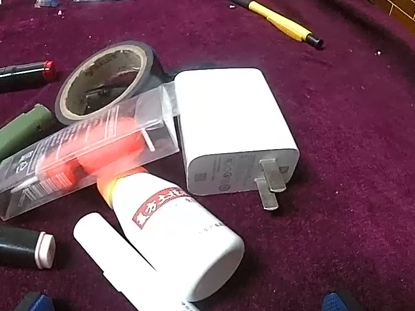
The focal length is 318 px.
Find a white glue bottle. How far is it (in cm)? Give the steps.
Location: (178, 235)
Opposite edges: (144, 256), (193, 198)
Apparent size = sqrt((193 - 144)**2 + (256 - 198)**2) = 76 px
Actual size ~ 2.5 cm
Depth = focal length * actual size / apparent size = 318 * 2.5 / 76 = 10.5 cm
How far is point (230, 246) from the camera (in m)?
0.094
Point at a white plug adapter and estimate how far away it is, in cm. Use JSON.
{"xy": [234, 138], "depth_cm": 12.1}
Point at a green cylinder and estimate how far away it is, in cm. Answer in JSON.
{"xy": [8, 145], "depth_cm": 14.4}
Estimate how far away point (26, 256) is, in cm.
11.1
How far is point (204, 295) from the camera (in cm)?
10.2
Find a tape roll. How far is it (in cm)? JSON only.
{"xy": [108, 78], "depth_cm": 16.5}
